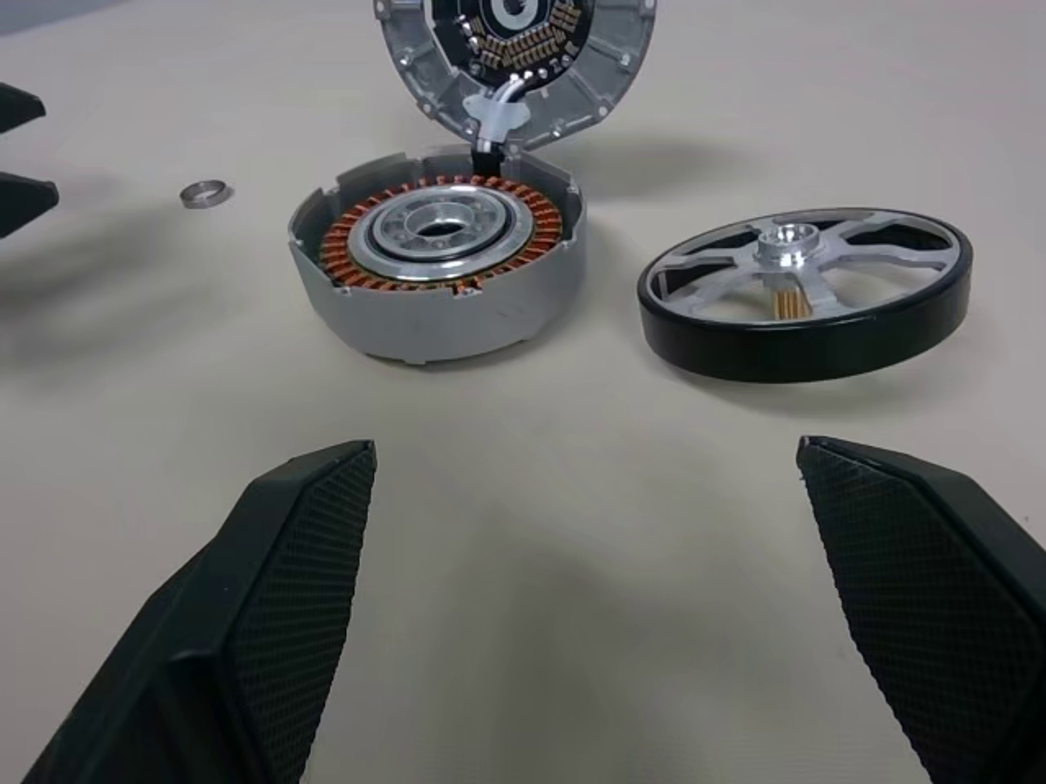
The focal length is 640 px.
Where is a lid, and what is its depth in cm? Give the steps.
Position in the image: (525, 72)
Opposite edges: (401, 76), (634, 76)
Size in pixels = 634 - 401 = 233 px
Actual size ≈ 8.0 cm
Depth = focal length * actual size / size in pixels = 640 * 8.0 / 233 = 22.0 cm
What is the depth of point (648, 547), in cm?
13.1
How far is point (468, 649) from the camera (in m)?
0.115
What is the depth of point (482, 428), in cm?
17.0
